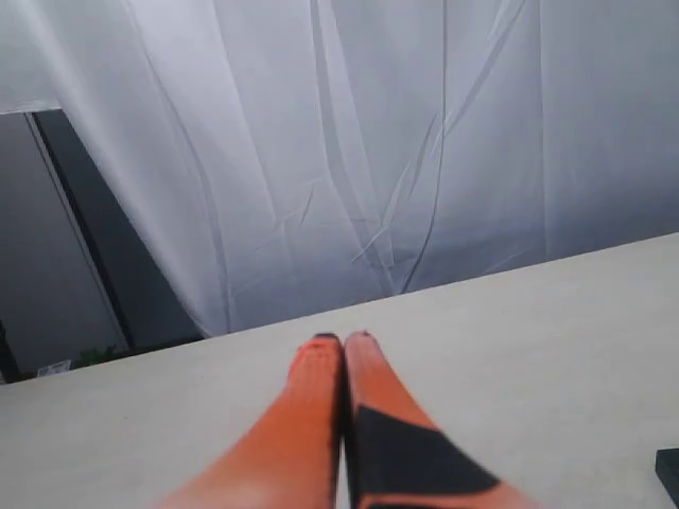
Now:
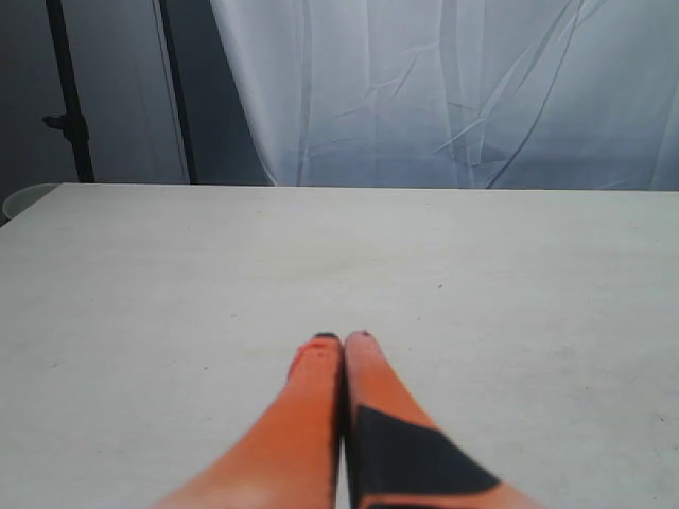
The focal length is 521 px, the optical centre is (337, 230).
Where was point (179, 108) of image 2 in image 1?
[95, 257]
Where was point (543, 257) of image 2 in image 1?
[465, 369]
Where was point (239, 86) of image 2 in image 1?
[150, 248]
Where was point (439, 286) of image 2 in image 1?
hidden
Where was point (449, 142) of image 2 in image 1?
[362, 252]
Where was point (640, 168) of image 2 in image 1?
[532, 238]
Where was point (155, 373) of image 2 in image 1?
out of view
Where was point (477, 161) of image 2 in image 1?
[392, 263]
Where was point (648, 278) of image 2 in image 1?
[557, 372]
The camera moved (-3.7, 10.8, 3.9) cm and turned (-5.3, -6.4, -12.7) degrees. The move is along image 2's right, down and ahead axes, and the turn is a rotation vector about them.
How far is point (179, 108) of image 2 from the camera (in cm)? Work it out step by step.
Same point in image 1: (95, 257)
Lens distortion: small
With the camera's turn undone = (95, 257) rotated by (5.3, 6.4, 12.7) degrees = (167, 164)
Parallax in y = 164 - 108 = 56 px
Pixels from centre = 164 - 230 = -66 px
Depth = (focal length * move down - pixels from centre * move ahead) / parallax = (521 * 10.8 - (-66) * 3.9) / 56 = (5626.8 - (-257.4)) / 56 = 5884.2 / 56 = 105.1 cm
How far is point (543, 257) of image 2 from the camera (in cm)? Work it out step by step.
Same point in image 1: (465, 369)
Lens distortion: small
With the camera's turn undone = (465, 369) rotated by (5.3, 6.4, 12.7) degrees = (495, 353)
Parallax in y = 353 - 257 = 96 px
Pixels from centre = 353 - 230 = 123 px
Depth = (focal length * move down - pixels from centre * move ahead) / parallax = (521 * 10.8 - 123 * 3.9) / 96 = (5626.8 - 479.7) / 96 = 5147.1 / 96 = 53.6 cm
